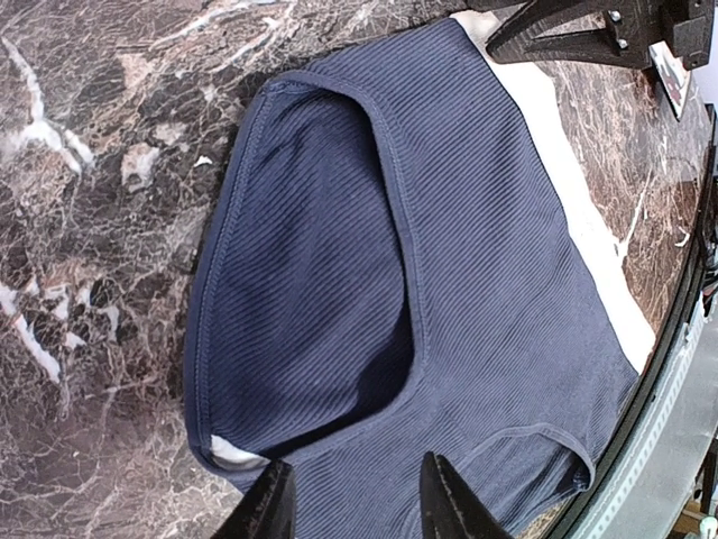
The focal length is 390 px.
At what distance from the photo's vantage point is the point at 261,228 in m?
0.128

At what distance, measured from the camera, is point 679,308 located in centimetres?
29.1

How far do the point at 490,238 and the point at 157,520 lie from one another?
0.184 m

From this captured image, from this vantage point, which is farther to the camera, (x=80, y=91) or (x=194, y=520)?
(x=194, y=520)

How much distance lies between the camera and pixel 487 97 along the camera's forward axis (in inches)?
6.33

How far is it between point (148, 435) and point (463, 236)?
14.7 cm

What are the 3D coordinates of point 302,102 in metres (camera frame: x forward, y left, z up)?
(0.130, 0.017, 0.061)

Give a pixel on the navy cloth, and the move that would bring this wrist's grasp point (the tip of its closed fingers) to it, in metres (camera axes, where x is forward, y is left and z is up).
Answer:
(471, 292), offset (0.070, -0.051, 0.045)

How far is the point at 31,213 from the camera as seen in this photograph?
97 mm

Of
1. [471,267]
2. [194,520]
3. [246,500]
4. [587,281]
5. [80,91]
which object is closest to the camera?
[246,500]

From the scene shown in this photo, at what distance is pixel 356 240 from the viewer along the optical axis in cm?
14.3

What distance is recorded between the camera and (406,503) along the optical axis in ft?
0.516

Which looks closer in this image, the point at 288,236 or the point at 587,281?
the point at 288,236

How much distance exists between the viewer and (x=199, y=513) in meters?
0.123

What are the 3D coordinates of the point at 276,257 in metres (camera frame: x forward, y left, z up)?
(0.129, 0.025, 0.005)

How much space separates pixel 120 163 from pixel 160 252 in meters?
0.034

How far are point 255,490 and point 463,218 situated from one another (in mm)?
129

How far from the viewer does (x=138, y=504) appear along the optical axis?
11.3 cm
